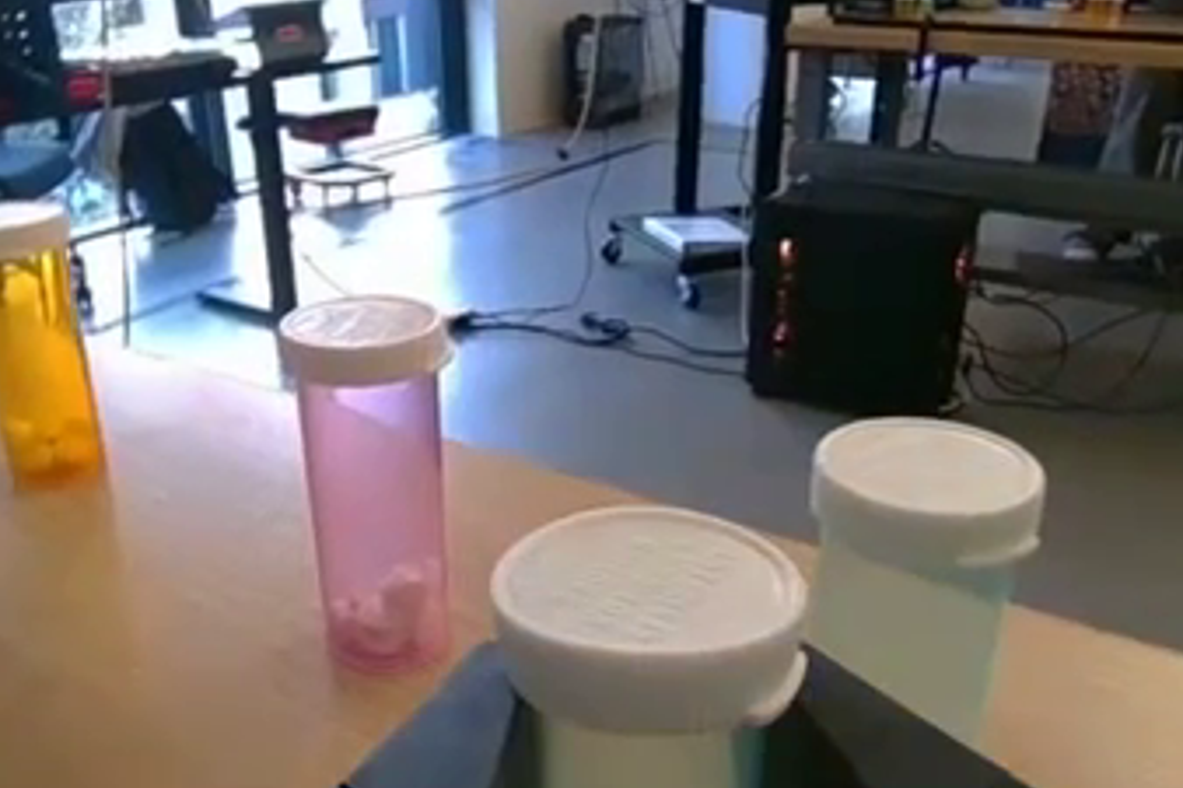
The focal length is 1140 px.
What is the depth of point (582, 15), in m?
5.272
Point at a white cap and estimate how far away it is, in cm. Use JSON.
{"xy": [645, 593], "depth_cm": 9.3}
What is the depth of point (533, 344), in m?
3.085
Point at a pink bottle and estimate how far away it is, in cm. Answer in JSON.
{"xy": [365, 344], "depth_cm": 17.6}
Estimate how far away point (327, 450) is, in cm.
18.7
